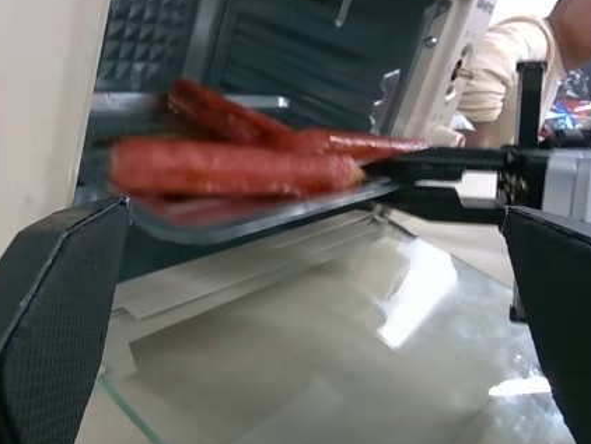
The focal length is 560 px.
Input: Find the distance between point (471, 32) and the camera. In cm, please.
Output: Roughly 37.6 cm from the viewpoint.
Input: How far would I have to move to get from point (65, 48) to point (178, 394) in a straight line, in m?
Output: Around 0.146 m.
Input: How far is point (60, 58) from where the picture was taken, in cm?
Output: It's 15.2 cm away.
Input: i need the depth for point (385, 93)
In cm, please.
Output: 39.7 cm, roughly.
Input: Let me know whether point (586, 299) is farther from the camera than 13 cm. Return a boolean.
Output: False
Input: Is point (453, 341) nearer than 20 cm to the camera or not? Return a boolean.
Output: False
